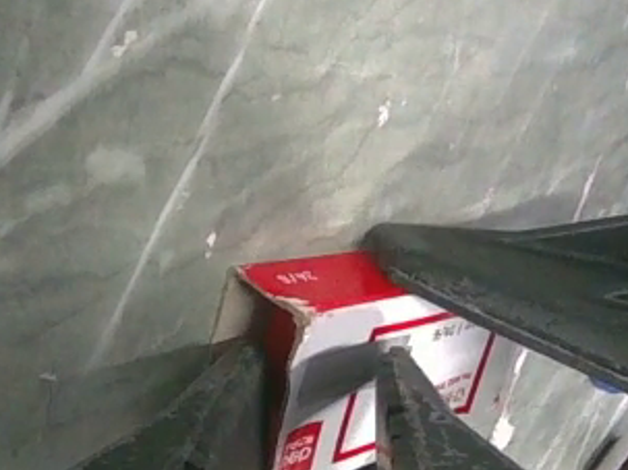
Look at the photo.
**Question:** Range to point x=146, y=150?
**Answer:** 118 mm

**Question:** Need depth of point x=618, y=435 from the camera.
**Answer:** 343 mm

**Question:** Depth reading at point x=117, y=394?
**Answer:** 133 mm

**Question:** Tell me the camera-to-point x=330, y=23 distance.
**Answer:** 132 mm

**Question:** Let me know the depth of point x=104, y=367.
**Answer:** 129 mm

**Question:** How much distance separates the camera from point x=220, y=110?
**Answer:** 124 mm

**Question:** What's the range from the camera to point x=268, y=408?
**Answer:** 145 mm

